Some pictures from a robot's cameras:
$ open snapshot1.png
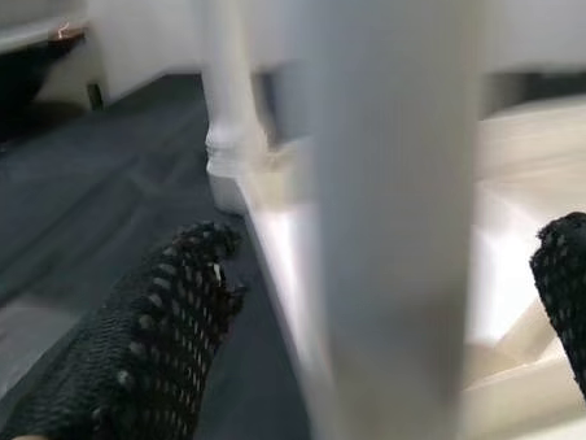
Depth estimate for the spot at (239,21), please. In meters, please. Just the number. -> 0.360
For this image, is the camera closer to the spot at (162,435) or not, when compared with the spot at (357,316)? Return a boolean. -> true
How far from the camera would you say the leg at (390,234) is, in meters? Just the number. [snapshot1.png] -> 0.080
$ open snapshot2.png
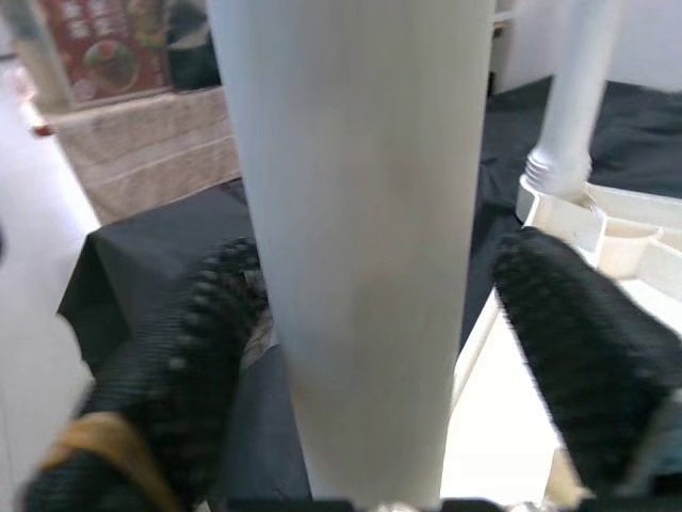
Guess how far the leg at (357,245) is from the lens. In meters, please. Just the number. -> 0.065
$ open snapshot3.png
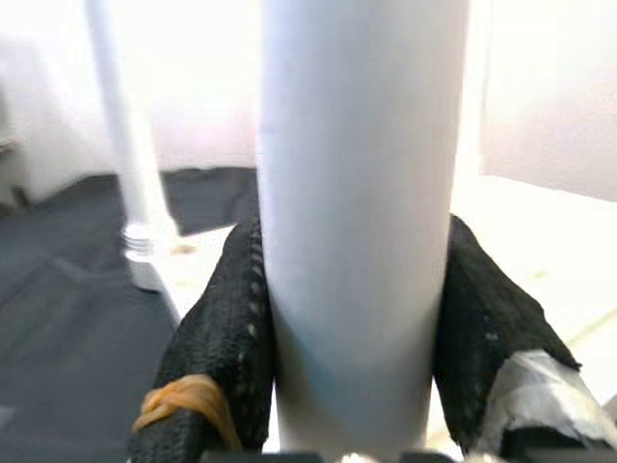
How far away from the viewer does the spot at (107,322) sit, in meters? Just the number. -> 0.317
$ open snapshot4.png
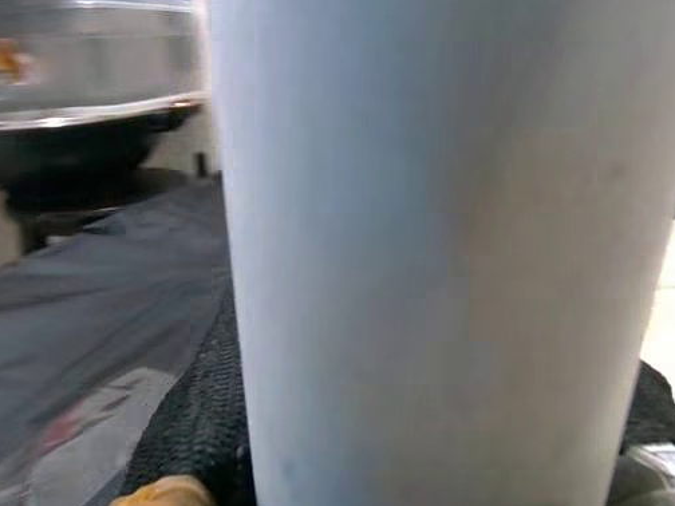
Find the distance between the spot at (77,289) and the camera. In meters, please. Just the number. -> 0.438
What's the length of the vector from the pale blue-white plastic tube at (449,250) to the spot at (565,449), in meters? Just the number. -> 0.029
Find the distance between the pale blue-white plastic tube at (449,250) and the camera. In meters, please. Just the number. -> 0.051
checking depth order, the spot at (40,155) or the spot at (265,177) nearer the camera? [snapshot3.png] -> spot at (265,177)
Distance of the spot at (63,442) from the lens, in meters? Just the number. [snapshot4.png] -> 0.274
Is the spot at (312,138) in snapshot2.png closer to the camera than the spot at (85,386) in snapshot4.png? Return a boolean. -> true
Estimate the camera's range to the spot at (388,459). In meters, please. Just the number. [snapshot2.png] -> 0.090
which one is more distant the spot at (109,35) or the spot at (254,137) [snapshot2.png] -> spot at (109,35)
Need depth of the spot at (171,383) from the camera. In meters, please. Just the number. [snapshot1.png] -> 0.071
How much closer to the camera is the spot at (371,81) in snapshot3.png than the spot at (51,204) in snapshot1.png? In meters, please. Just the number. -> 0.467
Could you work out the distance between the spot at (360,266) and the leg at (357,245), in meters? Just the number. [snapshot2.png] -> 0.004
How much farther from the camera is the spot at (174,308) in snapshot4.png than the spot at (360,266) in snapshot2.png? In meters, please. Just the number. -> 0.338
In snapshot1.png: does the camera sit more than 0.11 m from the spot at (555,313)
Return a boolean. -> false
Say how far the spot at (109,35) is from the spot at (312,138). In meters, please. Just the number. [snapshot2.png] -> 0.831
